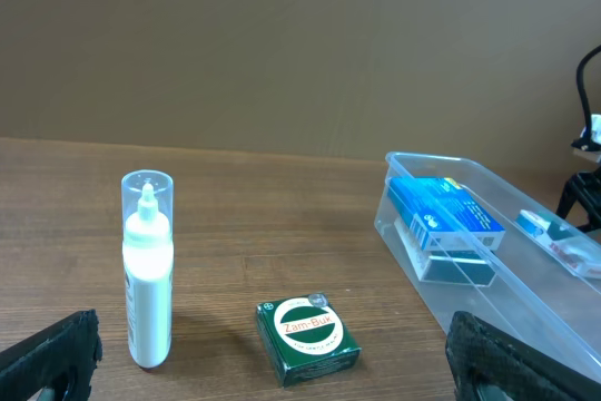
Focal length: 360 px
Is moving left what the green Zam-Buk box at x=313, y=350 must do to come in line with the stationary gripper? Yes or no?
Yes.

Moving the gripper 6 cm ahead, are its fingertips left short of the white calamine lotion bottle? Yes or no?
Yes.

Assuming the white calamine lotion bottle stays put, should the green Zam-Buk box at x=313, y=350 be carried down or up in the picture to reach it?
Up.

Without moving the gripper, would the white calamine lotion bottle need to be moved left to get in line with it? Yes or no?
No.

